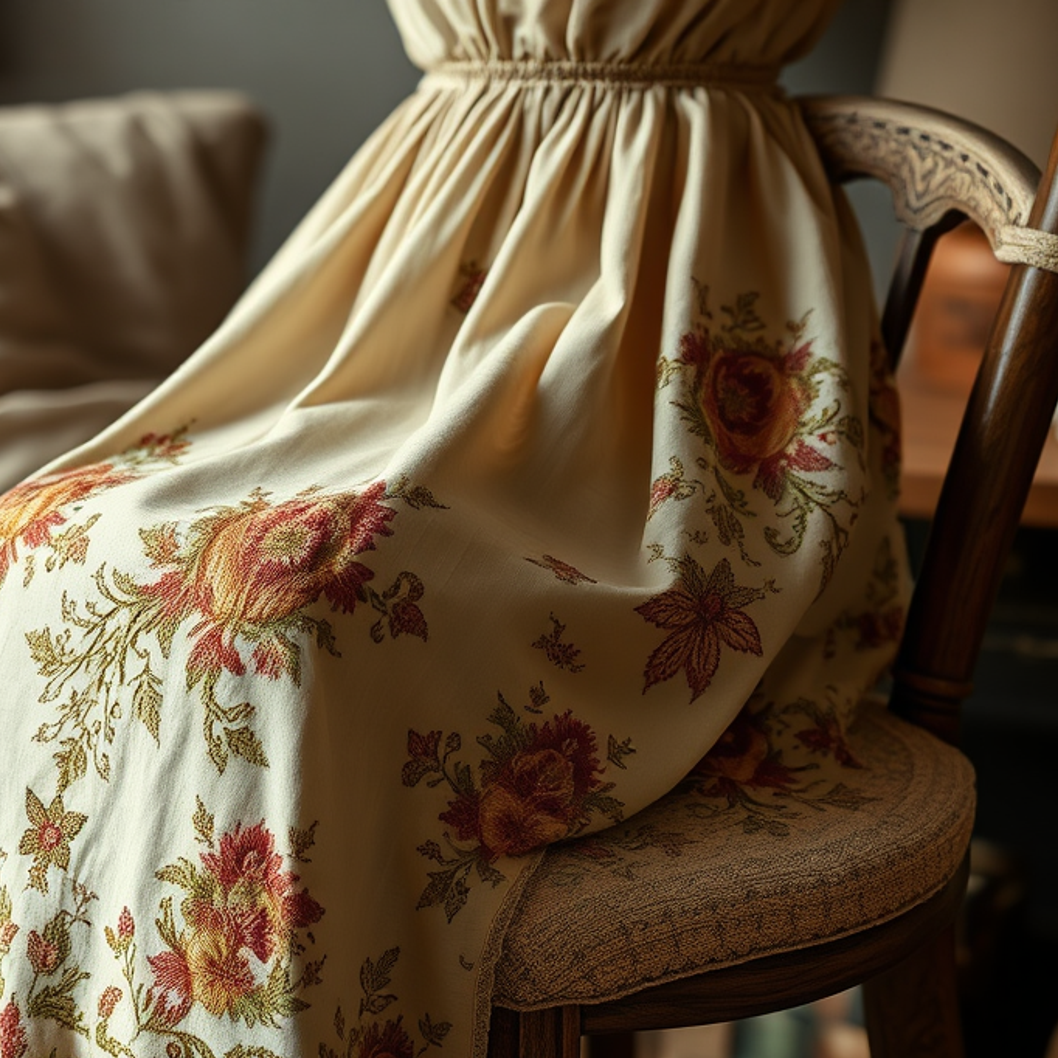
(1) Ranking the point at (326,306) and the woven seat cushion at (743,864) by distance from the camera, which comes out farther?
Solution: The point at (326,306), by depth.
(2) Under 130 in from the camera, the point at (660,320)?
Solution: Yes
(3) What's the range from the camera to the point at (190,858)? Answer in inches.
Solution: 59.6 in, roughly.
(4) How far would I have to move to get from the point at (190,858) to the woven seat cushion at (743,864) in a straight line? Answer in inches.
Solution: Straight line: 13.7 in.
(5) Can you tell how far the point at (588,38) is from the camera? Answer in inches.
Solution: Looks like 67.8 in.
